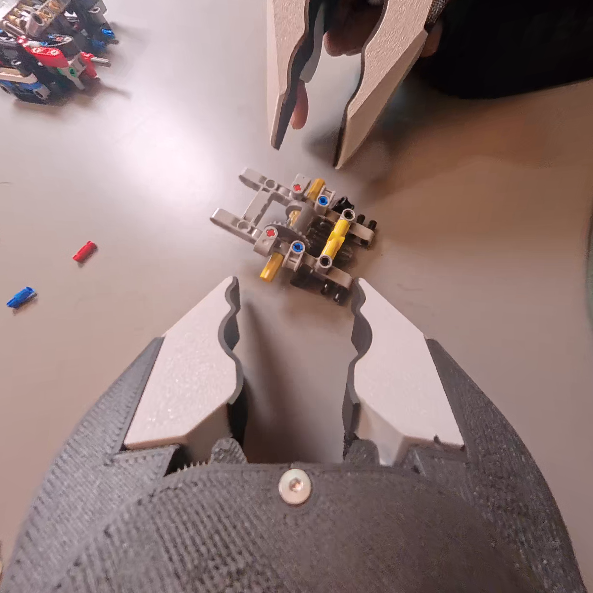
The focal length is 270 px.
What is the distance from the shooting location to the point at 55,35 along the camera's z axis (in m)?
0.210

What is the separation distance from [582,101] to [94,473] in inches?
12.95

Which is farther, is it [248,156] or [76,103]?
[76,103]

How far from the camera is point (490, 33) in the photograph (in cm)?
19.1

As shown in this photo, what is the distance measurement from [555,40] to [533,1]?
0.043 m

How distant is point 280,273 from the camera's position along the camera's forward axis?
16.3 centimetres

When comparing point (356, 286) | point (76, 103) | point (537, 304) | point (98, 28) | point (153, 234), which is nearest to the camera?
point (356, 286)

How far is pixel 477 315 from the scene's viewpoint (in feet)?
0.482

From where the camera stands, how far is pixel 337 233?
0.146 metres

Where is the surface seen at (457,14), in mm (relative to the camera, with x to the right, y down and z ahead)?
(117, -204, 199)

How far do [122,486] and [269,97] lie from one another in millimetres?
175

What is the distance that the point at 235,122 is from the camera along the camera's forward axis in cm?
20.6

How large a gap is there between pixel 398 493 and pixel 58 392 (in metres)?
0.181

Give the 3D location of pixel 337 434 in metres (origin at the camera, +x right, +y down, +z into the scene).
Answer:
(0.021, 0.069, 0.132)

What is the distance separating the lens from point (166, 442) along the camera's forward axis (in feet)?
0.198

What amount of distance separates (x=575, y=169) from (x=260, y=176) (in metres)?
0.202

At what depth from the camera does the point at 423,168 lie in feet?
0.597

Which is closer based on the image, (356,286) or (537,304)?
(356,286)

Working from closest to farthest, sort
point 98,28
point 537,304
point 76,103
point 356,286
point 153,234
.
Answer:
point 356,286
point 537,304
point 153,234
point 76,103
point 98,28

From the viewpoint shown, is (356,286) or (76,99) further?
(76,99)

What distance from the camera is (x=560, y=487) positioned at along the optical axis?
118mm

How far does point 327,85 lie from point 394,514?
262 mm

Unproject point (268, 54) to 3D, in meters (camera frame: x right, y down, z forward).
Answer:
(-0.014, -0.124, 0.140)
